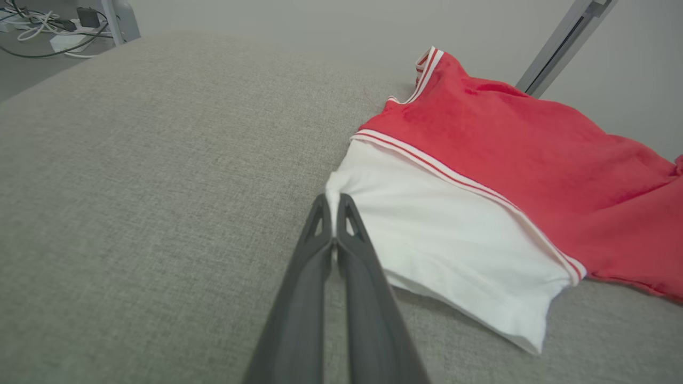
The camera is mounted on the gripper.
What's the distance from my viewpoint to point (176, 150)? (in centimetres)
17.1
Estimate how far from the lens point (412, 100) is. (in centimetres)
26.7
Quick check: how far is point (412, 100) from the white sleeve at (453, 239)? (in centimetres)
16.5
